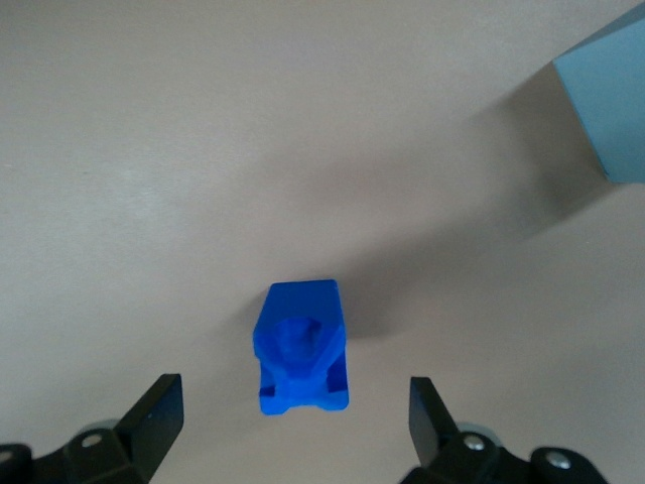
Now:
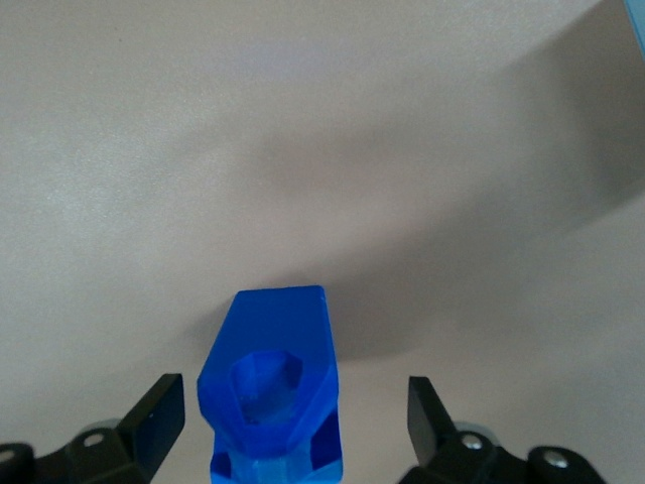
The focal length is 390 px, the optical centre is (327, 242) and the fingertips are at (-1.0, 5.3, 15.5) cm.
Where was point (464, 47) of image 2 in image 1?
[439, 103]
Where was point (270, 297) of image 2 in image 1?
[297, 287]
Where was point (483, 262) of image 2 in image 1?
[459, 262]
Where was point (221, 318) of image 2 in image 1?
[261, 301]
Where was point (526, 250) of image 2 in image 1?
[492, 253]
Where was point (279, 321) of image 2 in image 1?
[304, 301]
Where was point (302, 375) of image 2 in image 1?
[321, 331]
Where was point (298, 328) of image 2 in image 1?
[318, 305]
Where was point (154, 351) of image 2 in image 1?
[208, 329]
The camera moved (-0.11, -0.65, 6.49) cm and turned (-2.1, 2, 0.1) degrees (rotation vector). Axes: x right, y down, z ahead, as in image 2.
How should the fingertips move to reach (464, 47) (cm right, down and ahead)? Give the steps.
Match in image 1: (439, 103)
Lens distortion: small
With the camera's turn undone = (439, 103) rotated by (2.1, -2, -0.1) degrees = (426, 88)
Shift in y = 88 - 47 = 41 px
Pixels from centre = 88 - 242 = -154 px
Depth = (focal length * move down - pixels from centre * move ahead) / shift = (390 * (-0.65) - (-154) * 6.49) / 41 = (-253.5 - (-999.46)) / 41 = 745.96 / 41 = 18.2 cm
Right of the camera = (x - centre x) * depth / focal length = (464 - 327) * 18.2 / 390 = 6.4 cm
Down from the camera = (y - centre y) * depth / focal length = (47 - 242) * 18.2 / 390 = -9.1 cm
From the fingertips = (right, down, depth) - fingertips = (6.4, -9.1, 18.2) - (-1.0, 5.3, 15.5) = (7.4, -14.4, 2.7) cm
If I closed now, would that point be between the fingertips? no
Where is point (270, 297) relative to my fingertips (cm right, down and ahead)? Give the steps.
Match in image 1: (297, 287)
Lens distortion: small
With the camera's turn undone = (297, 287) rotated by (2.1, -2, -0.1) degrees = (283, 273)
Shift in y = 273 - 297 = -24 px
Pixels from centre = 273 - 242 = 31 px
Depth = (focal length * move down - pixels from centre * move ahead) / shift = (390 * (-0.65) - 31 * 6.49) / (-24) = (-253.5 - 201.19) / (-24) = -454.69 / (-24) = 18.9 cm
Right of the camera = (x - centre x) * depth / focal length = (270 - 327) * 18.9 / 390 = -2.8 cm
Down from the camera = (y - centre y) * depth / focal length = (297 - 242) * 18.9 / 390 = 2.7 cm
From the fingertips = (right, down, depth) - fingertips = (-2.8, 2.7, 18.9) - (-1.0, 5.3, 15.5) = (-1.8, -2.6, 3.4) cm
If I closed now, would that point be between the fingertips? no
